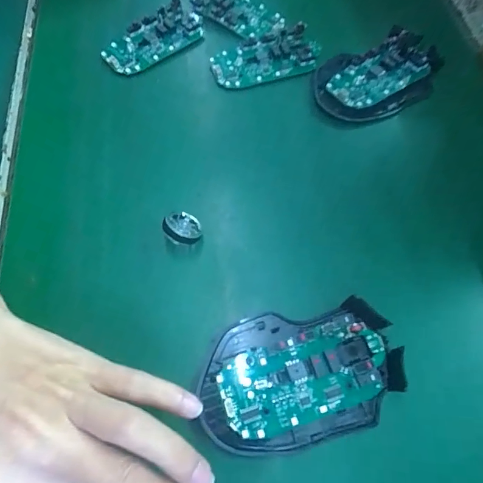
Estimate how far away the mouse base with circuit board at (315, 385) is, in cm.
20.3
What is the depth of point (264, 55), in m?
0.298
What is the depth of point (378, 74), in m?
0.287
